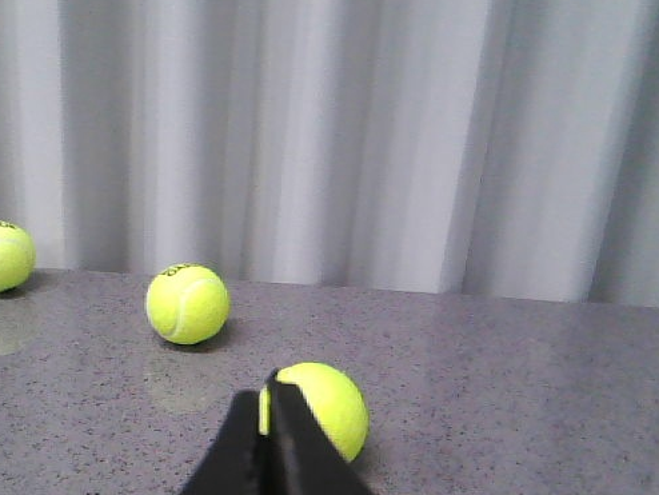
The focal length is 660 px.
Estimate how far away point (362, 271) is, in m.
0.72
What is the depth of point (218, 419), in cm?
44.8
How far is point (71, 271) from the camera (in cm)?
68.1
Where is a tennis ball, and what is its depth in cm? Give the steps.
Pixel: (187, 303)
Edge pixels: (146, 304), (228, 304)
Span in pixels = 228 - 146 = 82 px
Actual span ≈ 6.7 cm
Depth = focal length × actual span / span in pixels = 660 × 6.7 / 82 = 53.9 cm
